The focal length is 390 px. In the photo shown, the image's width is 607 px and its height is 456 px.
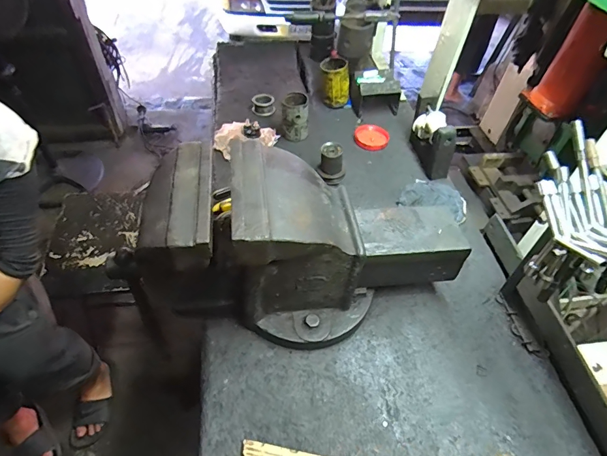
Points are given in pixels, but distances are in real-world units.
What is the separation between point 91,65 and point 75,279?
3.481 ft

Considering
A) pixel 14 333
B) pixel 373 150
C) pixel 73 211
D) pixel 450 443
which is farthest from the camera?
pixel 73 211

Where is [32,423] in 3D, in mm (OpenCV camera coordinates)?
(-826, 595, 1196)

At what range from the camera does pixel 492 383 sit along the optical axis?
650mm

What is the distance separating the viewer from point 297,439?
1.901 ft

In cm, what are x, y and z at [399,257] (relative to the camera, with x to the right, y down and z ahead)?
(15.3, 4.6, 62.7)

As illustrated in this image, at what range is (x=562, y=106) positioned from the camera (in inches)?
37.32

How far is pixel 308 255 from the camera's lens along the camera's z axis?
0.54 m

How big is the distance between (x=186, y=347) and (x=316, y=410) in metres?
0.95

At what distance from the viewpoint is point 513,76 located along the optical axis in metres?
1.28

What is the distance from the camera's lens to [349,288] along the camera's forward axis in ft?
2.06

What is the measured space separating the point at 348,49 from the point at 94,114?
145.3cm

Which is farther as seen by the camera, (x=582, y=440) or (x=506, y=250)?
(x=506, y=250)

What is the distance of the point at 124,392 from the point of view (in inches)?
53.22

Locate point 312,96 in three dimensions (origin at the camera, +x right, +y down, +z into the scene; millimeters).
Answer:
(27, -400, 1193)

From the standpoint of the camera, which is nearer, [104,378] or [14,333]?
[14,333]

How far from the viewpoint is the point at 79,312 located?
140.6cm

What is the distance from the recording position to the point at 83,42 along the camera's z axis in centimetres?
161.7

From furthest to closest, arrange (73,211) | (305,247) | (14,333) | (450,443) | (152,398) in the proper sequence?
1. (152,398)
2. (73,211)
3. (14,333)
4. (450,443)
5. (305,247)

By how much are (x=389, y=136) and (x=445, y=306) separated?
1.623ft

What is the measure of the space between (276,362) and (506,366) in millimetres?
393

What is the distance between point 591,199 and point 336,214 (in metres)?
0.33

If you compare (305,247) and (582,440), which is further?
(582,440)
